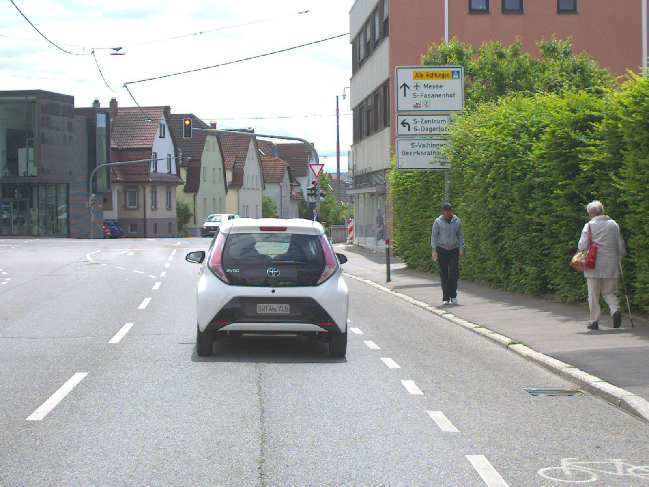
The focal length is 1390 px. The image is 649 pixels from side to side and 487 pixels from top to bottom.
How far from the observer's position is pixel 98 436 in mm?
9669

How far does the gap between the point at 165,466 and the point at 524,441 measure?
8.40 feet

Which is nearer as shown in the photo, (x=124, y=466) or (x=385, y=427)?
(x=124, y=466)

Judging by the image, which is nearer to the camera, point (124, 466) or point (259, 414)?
point (124, 466)

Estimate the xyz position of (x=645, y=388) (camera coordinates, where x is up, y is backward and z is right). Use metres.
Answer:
(-1.21, -11.79, 2.71)

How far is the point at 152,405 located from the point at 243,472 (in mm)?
2927

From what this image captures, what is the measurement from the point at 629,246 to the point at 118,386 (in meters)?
7.28

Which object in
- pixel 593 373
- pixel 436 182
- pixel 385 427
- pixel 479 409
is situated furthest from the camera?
pixel 436 182

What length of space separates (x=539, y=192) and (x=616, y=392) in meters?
11.2

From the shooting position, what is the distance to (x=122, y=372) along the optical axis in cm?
1335

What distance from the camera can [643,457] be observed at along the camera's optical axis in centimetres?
900

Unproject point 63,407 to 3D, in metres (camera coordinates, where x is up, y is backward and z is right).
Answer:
(-1.29, -10.97, -2.06)

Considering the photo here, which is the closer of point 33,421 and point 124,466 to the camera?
point 124,466

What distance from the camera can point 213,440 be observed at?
9419 mm

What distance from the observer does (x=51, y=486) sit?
26.0ft

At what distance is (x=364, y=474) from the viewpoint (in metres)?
8.42

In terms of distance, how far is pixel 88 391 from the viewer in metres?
12.0

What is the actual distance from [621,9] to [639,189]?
31279 millimetres

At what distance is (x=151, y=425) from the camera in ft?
33.3

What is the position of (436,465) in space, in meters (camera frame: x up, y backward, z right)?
(-1.38, -8.71, 0.70)

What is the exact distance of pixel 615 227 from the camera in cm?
1690

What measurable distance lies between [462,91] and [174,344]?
15312 mm

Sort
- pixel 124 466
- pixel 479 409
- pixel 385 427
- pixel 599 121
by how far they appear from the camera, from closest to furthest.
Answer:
1. pixel 124 466
2. pixel 385 427
3. pixel 479 409
4. pixel 599 121
